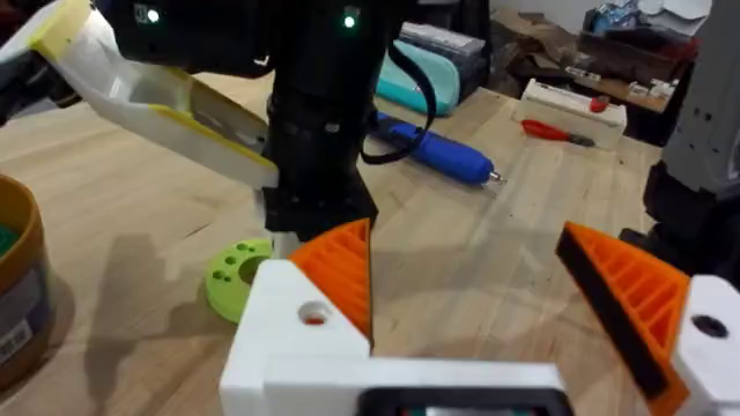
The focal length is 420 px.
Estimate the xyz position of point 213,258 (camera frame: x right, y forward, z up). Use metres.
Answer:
(-0.139, 0.383, -0.042)

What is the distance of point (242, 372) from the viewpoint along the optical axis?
0.430ft

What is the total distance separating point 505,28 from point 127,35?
167.0 centimetres

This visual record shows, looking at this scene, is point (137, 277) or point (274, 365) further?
point (137, 277)

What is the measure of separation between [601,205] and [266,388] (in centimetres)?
59.5

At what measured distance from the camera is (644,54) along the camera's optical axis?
1386 mm

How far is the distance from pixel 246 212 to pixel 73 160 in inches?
8.20

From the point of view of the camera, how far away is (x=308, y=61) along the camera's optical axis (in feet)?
0.67

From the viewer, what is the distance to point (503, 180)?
0.60 m

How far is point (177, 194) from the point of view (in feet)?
1.47

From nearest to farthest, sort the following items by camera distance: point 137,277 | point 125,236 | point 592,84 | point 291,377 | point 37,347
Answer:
1. point 291,377
2. point 37,347
3. point 137,277
4. point 125,236
5. point 592,84

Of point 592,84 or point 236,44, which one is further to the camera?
point 592,84

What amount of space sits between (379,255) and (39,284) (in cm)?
27.1

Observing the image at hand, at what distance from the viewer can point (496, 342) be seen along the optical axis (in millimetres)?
361

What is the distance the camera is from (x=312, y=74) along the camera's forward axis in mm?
208

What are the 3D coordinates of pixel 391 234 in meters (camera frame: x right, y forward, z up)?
(0.027, 0.457, -0.024)

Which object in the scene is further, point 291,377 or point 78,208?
point 78,208

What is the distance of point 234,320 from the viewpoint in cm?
32.7

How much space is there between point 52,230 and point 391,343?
318mm

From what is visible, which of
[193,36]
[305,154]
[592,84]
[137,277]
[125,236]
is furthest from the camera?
[592,84]

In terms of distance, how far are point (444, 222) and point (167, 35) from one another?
36.2 cm

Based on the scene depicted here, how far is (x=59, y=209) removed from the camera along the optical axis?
400mm

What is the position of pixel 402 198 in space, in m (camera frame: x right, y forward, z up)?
(0.045, 0.518, 0.017)
